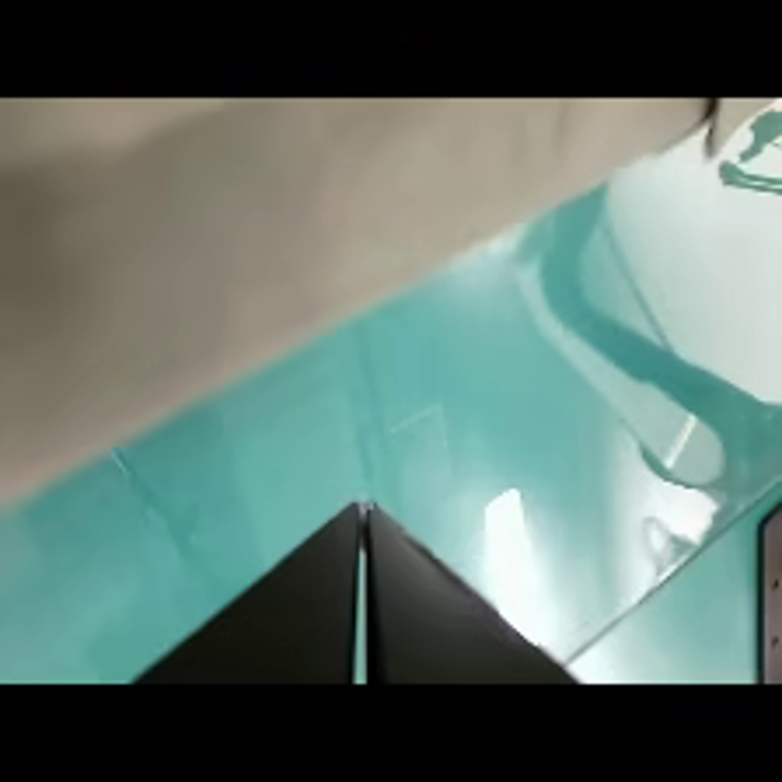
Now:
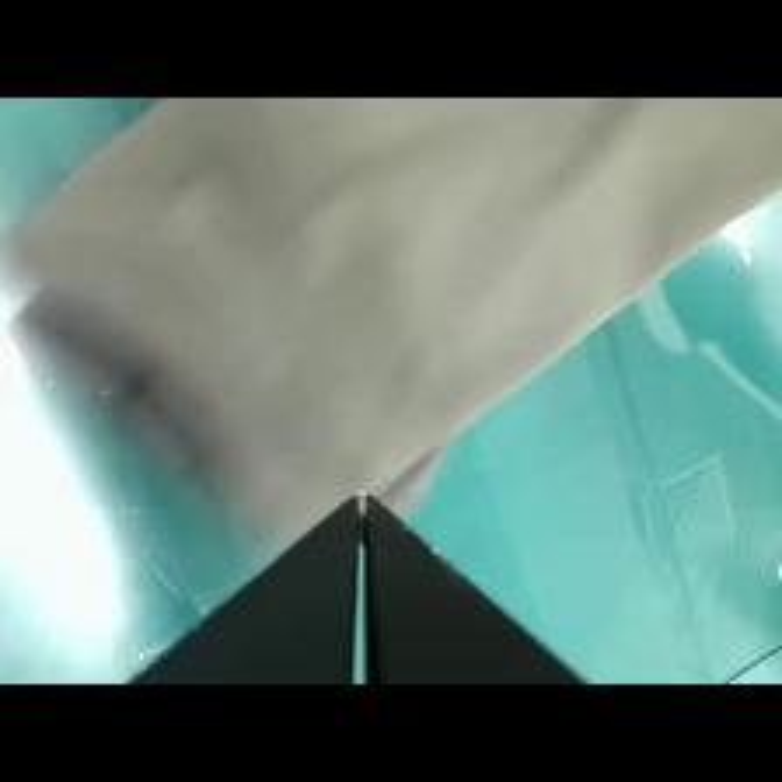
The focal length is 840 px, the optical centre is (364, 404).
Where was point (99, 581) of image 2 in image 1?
out of view
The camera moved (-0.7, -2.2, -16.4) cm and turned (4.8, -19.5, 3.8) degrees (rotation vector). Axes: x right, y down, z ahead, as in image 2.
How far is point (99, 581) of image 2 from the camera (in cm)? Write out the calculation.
In image 1: out of view, so can't triangulate
Depth by eye: about 38.9 cm
